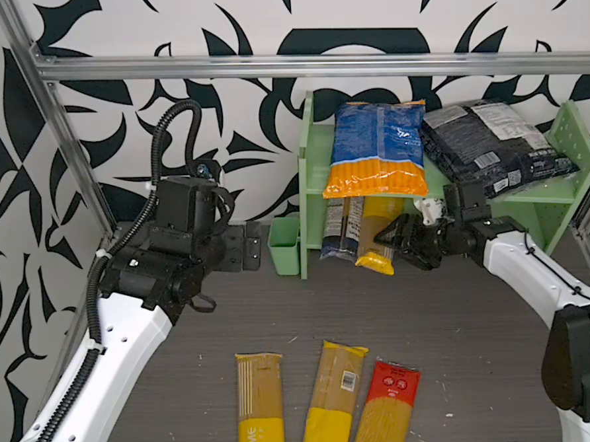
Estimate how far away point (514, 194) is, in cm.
88.2
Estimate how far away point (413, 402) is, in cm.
92.5
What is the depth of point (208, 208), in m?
0.56
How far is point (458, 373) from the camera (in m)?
0.97
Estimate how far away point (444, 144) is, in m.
0.93
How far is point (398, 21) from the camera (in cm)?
90.6
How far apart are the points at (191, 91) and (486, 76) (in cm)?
59.4
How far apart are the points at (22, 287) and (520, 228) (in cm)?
87.9
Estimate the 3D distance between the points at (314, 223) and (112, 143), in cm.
48.8
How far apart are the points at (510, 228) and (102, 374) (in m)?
0.57
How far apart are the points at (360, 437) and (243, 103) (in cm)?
69.4
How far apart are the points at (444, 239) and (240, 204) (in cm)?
56.9
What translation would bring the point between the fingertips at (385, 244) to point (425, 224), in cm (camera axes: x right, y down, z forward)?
6.2, -3.2, -7.6
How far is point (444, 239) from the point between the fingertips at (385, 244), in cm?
14.5
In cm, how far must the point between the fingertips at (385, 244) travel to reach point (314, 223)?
16.0
